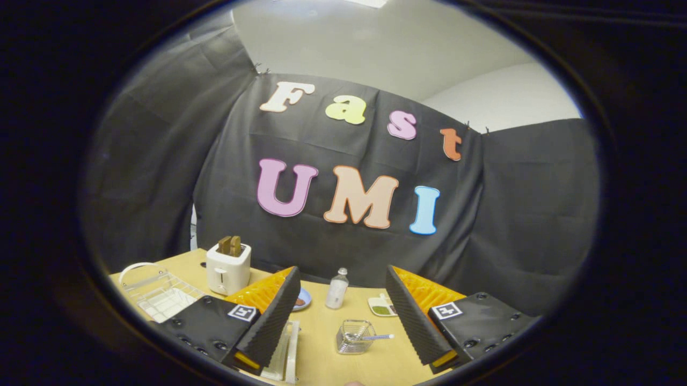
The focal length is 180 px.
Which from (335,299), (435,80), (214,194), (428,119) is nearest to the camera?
(335,299)

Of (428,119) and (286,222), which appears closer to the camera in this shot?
(286,222)

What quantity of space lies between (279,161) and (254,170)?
15.1cm

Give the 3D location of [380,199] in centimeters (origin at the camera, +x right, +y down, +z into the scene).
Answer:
(17.3, -0.1, 89.5)

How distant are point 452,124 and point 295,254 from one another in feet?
4.845

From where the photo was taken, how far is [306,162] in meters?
0.865

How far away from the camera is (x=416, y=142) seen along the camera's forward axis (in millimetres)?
980

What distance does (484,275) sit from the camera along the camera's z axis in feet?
2.380

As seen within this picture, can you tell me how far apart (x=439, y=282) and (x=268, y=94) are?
1770 millimetres

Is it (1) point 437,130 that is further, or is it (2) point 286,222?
(1) point 437,130

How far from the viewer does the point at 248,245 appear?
2.571ft

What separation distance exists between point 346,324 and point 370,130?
3.460 ft

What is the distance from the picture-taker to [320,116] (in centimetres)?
90.3

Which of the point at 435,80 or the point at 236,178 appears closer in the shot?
the point at 236,178

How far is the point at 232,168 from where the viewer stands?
80.1 cm

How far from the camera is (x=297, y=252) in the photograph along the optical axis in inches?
32.14

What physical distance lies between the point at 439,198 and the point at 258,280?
1066mm

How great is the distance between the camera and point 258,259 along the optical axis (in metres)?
0.785

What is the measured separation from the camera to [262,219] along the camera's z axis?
807 mm

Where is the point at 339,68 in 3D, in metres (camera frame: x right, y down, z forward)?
(-0.088, -1.878, 1.580)

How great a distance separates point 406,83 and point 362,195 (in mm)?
2272

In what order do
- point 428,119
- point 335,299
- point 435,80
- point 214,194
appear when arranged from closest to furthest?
point 335,299, point 214,194, point 428,119, point 435,80

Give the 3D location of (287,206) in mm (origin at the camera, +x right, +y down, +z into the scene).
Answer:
(-288, 35, 832)
